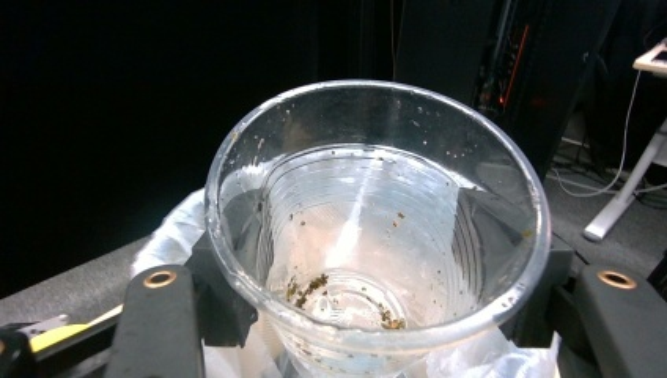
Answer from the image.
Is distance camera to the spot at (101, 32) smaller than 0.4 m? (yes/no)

no

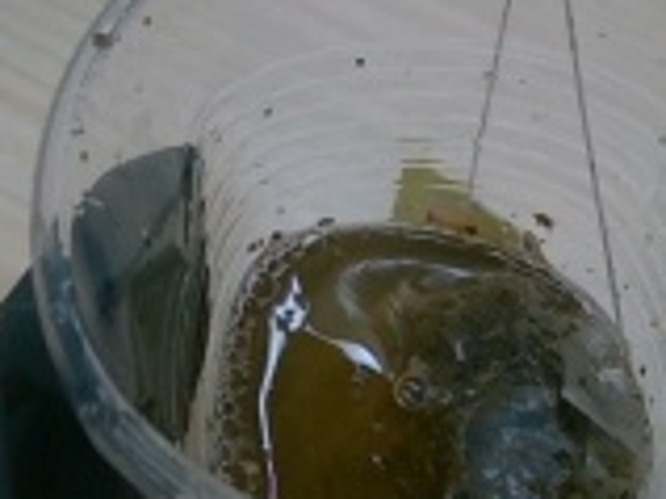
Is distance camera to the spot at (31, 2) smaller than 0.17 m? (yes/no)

no

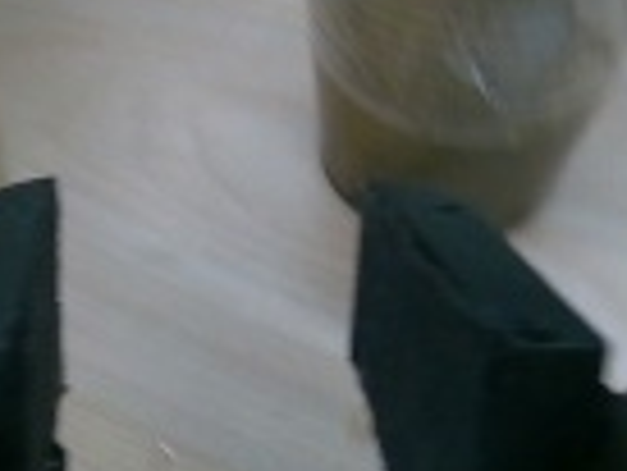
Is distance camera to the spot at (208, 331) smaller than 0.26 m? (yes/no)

yes

